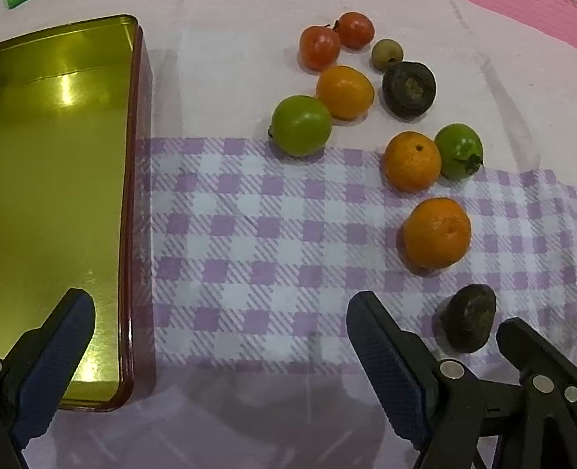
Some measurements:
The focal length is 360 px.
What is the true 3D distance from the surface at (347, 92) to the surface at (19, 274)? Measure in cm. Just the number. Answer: 23.0
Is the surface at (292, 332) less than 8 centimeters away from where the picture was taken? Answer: no
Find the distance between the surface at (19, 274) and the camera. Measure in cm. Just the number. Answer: 16.9
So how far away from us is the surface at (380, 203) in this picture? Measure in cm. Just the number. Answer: 21.7
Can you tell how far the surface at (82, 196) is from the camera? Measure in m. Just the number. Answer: 0.192
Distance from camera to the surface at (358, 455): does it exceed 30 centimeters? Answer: no
